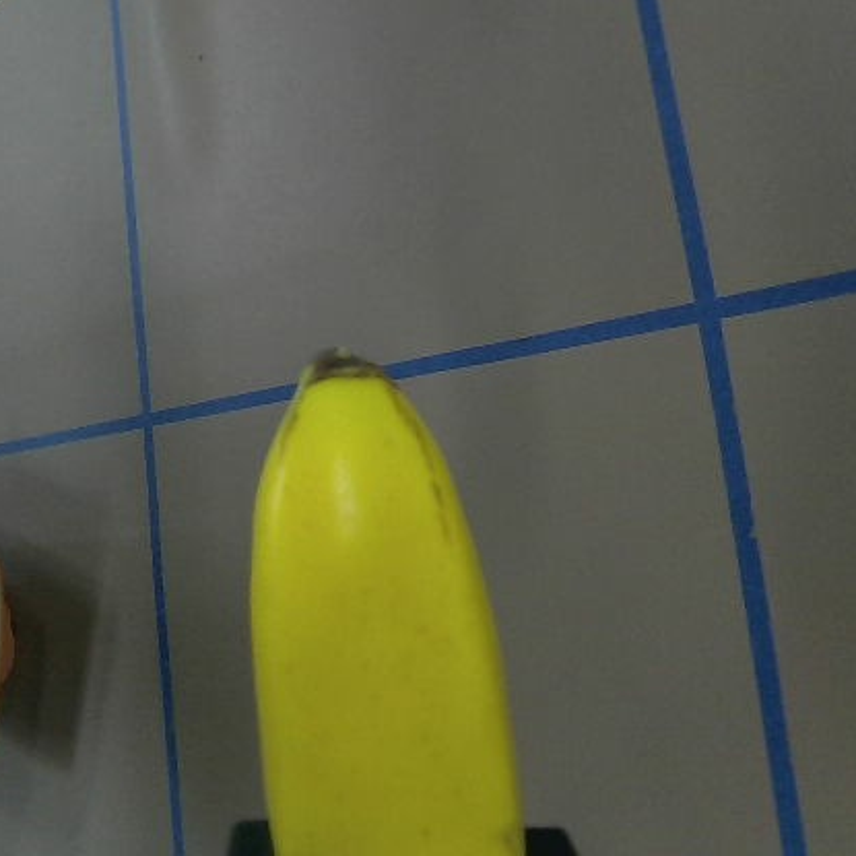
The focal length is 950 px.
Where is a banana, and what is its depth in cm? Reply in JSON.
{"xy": [380, 679], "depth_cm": 12.8}
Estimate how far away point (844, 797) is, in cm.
39.9
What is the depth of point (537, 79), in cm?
50.8
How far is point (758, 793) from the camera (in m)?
0.421
